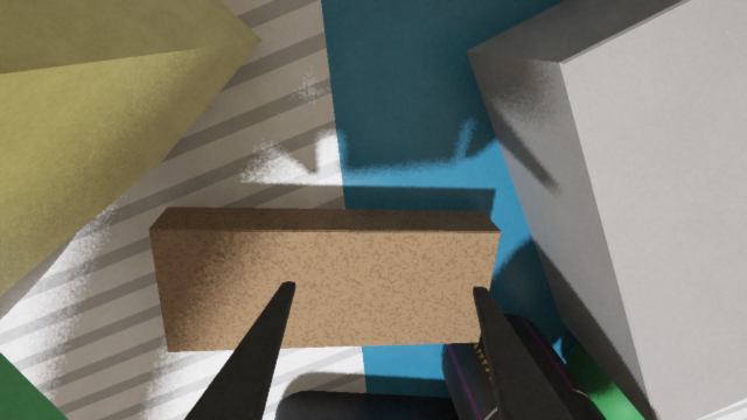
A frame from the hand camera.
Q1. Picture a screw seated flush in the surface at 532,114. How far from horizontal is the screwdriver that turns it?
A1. 0°

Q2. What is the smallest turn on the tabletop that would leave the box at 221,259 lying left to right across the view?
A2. 4°

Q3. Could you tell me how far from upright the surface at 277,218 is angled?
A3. 0°

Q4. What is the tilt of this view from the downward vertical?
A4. 24°

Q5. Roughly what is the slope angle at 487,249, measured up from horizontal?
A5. 0°

